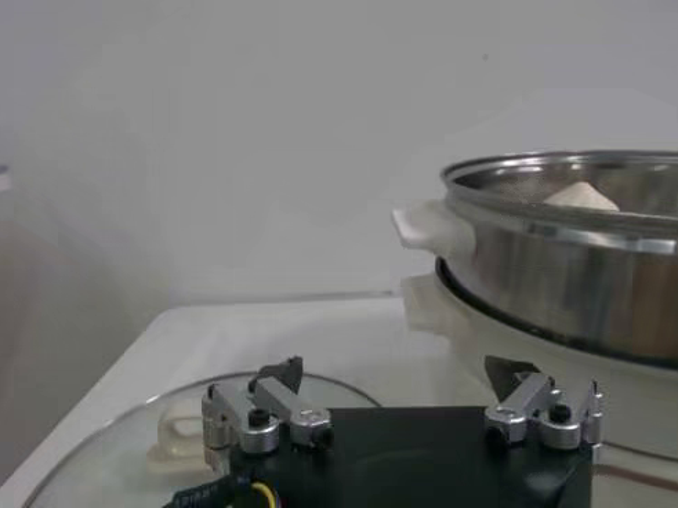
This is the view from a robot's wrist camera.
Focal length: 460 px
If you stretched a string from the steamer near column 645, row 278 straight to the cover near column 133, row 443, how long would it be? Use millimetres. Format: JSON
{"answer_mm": 406}
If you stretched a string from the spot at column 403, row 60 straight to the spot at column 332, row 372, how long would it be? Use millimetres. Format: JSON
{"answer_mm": 394}
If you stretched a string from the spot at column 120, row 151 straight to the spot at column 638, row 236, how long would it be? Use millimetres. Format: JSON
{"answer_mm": 616}
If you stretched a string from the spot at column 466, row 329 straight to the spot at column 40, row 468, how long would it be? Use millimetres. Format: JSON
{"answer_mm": 360}
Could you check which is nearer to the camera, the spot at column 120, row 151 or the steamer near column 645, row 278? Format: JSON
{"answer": "steamer near column 645, row 278"}
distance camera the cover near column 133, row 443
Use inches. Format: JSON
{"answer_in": 16}
